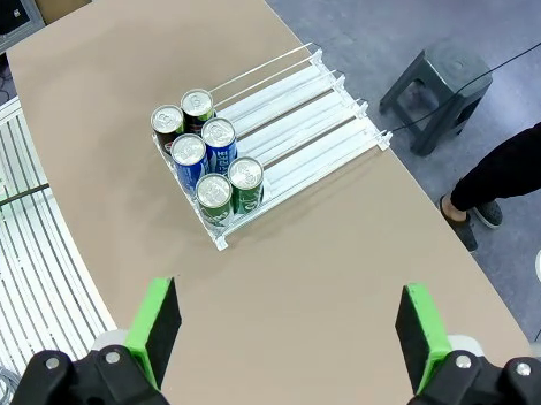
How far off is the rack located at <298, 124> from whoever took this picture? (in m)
Around 0.783 m.

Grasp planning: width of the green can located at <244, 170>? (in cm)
4.5 cm wide.

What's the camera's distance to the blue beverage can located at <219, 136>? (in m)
That's 0.610 m.

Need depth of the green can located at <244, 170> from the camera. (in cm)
The camera is 59.2 cm from the green can located at <244, 170>.

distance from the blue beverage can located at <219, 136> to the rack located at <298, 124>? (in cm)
Close to 21.7 cm.

